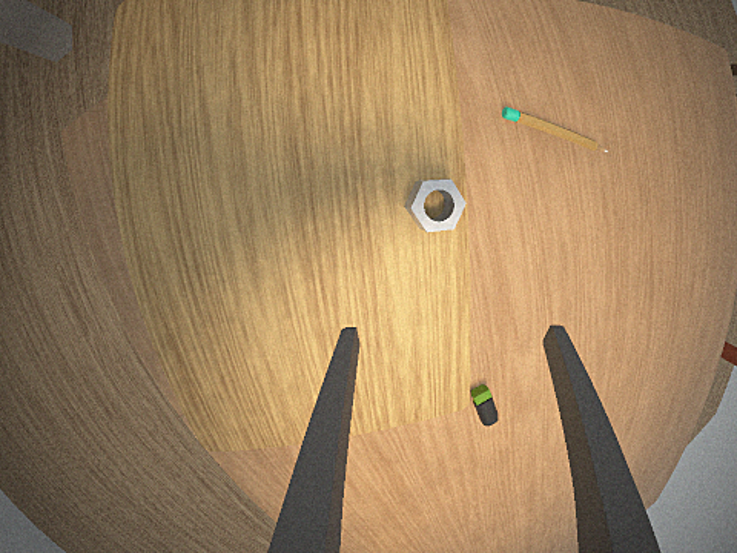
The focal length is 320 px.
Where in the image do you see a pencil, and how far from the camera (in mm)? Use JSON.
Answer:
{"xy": [550, 128], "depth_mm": 196}

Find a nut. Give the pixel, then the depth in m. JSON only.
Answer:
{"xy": [449, 208], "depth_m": 0.204}

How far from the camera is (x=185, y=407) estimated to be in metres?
0.227

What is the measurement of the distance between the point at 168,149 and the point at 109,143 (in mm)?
53

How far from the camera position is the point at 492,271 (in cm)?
23.2

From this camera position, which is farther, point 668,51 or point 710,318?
point 710,318

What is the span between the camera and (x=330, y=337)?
0.746 ft

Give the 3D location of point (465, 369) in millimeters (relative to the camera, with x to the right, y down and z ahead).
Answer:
(80, 78, 254)

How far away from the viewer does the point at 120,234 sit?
0.184 metres

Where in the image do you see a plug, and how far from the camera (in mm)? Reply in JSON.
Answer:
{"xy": [484, 404], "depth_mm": 250}

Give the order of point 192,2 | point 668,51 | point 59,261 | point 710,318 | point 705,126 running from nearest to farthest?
point 192,2 < point 668,51 < point 705,126 < point 710,318 < point 59,261

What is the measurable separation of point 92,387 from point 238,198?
166.7cm

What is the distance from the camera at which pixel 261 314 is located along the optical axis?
0.215 m

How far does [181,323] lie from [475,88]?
26.6 cm

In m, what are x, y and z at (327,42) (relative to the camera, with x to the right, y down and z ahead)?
(-0.030, -0.150, 0.170)

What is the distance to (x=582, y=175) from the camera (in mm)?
220

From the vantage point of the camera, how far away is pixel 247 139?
7.16 inches

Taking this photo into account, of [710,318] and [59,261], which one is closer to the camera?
[710,318]

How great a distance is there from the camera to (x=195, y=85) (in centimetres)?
16.5

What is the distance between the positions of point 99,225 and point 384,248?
213 mm
